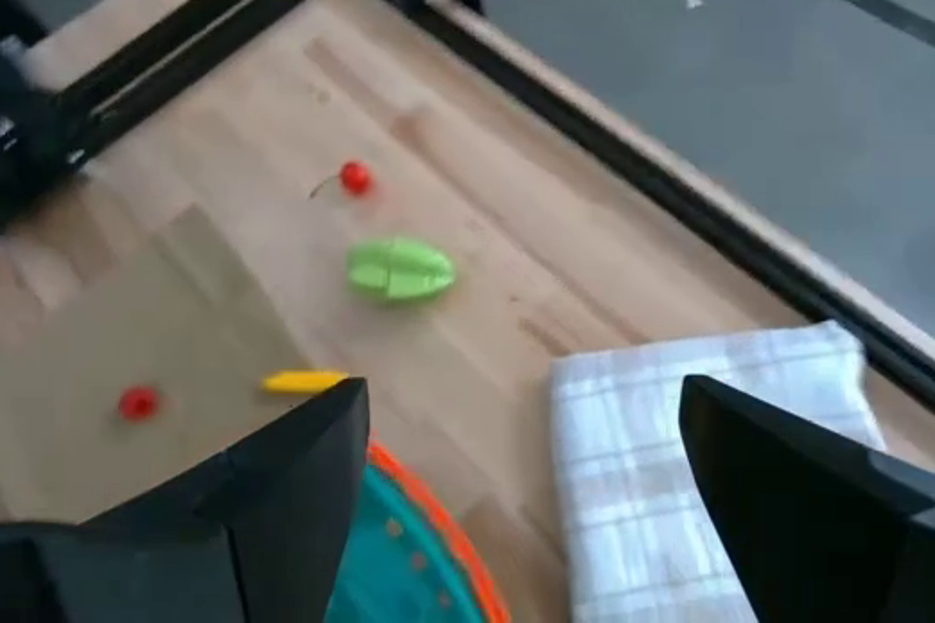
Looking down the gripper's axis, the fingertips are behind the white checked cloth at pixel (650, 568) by 0.163 m.
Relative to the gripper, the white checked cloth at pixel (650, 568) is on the right.
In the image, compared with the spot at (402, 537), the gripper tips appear higher.
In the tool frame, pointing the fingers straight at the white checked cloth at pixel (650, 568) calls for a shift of 0.089 m right and 0.206 m down.
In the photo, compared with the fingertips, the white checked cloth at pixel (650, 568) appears lower.
